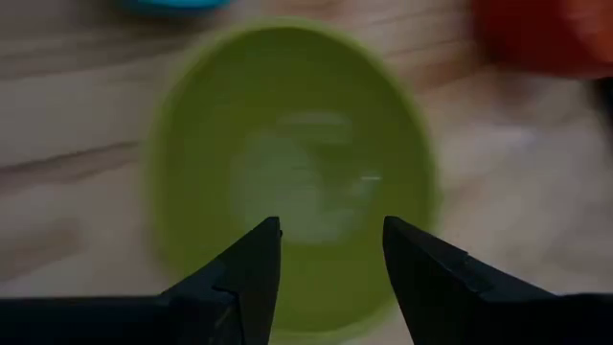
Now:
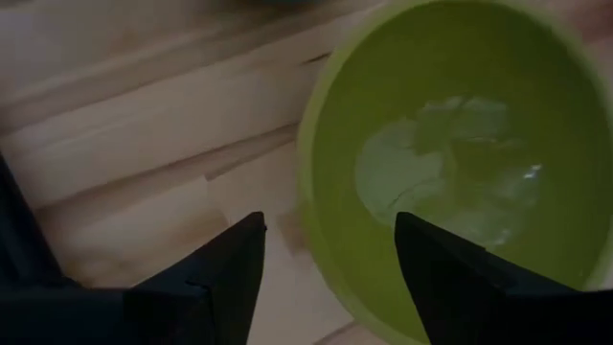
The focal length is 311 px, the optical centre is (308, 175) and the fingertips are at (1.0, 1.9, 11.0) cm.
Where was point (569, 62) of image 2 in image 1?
[390, 89]
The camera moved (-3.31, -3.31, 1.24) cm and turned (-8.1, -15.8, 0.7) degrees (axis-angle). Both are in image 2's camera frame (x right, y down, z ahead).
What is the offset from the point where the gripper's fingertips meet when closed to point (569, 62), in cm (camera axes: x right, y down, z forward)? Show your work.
Same point in image 1: (390, 89)
Lens distortion: small
Corrected for the turn = (390, 89) rotated by (8.1, 15.8, -0.7) degrees = (498, 23)
Disparity in x = 498 - 569 = -71 px
Pixels from centre = 498 - 308 = 190 px
Depth = (focal length · move right - pixels from centre · move ahead) / disparity = (311 · (-3.31) - 190 · 1.24) / (-71) = (-1029.41 - 235.6) / (-71) = -1265.01 / (-71) = 17.8 cm
Right of the camera ≈ 15.1 cm
Down from the camera ≈ -6.6 cm
From the fingertips = (right, down, depth) - fingertips = (15.1, -6.6, 17.8) - (1.0, 1.9, 11.0) = (14.1, -8.5, 6.8) cm
Would the fingertips close on that exact spot? no
